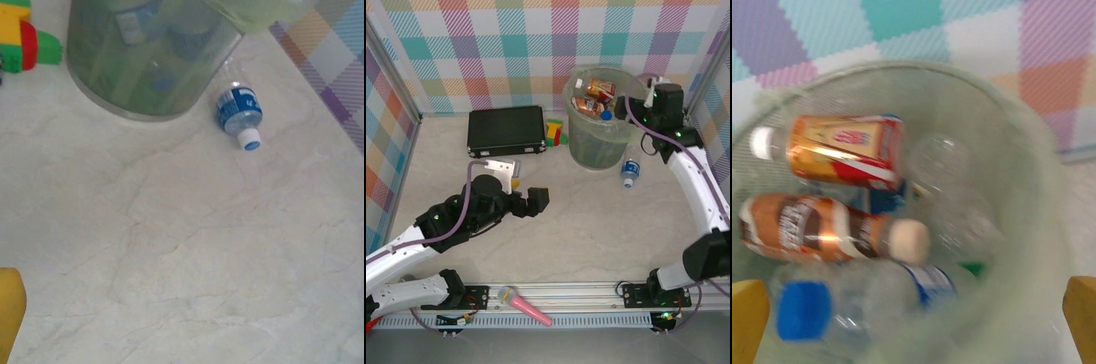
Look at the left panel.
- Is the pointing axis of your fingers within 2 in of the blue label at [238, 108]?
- no
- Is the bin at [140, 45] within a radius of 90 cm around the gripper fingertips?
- yes
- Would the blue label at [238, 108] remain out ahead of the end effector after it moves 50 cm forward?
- no
